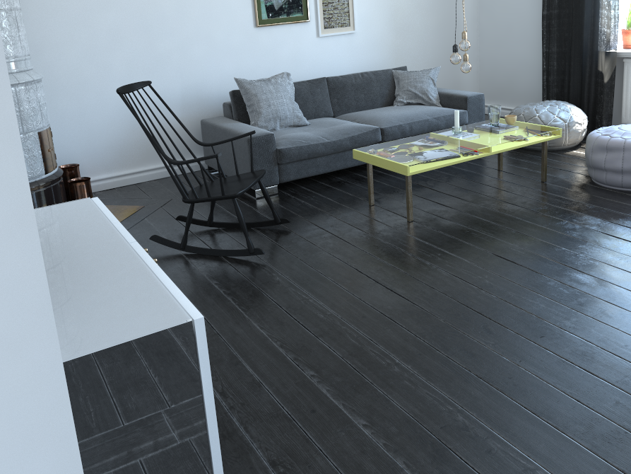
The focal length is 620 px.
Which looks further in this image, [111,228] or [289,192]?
[111,228]

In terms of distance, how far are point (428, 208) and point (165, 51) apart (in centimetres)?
261

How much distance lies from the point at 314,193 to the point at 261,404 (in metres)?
2.50

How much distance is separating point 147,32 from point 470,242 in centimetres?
318

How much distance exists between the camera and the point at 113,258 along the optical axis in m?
9.11

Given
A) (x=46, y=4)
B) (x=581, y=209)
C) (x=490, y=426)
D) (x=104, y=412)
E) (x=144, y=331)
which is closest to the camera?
(x=104, y=412)

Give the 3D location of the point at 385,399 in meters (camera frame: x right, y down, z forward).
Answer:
(0.25, 0.58, 2.37)

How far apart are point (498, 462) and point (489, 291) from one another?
3.78 feet

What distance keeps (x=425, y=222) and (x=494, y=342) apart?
142 cm

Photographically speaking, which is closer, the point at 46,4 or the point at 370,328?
the point at 370,328

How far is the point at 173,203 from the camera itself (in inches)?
186

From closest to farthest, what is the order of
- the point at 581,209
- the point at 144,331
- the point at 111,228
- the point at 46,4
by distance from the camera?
the point at 581,209 → the point at 46,4 → the point at 144,331 → the point at 111,228

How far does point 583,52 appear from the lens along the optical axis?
5574mm

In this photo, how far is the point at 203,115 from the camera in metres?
5.46

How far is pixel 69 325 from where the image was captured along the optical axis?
8583mm

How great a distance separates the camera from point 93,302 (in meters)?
8.76

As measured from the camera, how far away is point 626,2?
221 inches

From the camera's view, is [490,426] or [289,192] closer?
[490,426]

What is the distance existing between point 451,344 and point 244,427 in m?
0.92

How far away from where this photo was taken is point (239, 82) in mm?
5019

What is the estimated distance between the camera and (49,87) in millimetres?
4757

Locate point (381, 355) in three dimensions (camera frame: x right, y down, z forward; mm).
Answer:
(268, 477, 2633)

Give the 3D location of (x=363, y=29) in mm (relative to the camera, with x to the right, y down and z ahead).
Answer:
(484, -2071, 6034)
